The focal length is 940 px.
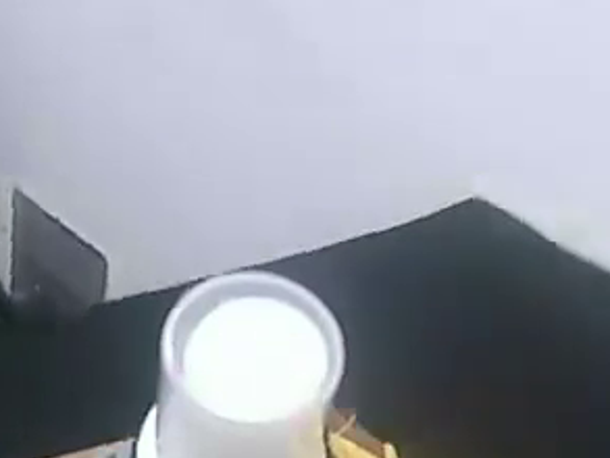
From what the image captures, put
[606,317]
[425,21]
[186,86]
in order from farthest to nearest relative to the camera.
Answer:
1. [186,86]
2. [425,21]
3. [606,317]

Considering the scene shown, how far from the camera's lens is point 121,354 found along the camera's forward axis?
21.75 inches

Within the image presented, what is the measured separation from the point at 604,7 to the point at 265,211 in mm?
469

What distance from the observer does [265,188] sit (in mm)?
1095

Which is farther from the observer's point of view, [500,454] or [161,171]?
[161,171]

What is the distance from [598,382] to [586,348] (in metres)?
0.041

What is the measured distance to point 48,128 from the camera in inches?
57.40

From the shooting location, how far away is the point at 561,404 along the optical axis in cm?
57.1

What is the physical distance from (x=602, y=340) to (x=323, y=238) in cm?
42.5

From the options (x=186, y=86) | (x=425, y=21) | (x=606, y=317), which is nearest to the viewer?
(x=606, y=317)

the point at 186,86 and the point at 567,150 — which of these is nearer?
the point at 567,150

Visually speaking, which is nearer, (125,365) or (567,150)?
(125,365)

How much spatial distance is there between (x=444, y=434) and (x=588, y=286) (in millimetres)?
250

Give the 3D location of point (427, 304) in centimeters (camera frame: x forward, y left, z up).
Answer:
(66.8, -8.7, -5.4)

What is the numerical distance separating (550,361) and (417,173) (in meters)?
0.337

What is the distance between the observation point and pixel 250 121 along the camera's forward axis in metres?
1.098

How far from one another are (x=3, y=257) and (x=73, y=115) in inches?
16.04

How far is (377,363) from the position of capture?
1.933 feet

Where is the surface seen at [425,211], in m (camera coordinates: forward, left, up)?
(0.916, -0.116, 0.017)

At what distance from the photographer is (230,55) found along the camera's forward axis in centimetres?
110.3

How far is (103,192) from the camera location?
137.4cm

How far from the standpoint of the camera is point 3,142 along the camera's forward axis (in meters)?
1.583

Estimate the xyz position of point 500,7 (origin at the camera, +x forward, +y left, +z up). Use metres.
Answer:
(0.822, -0.164, 0.186)
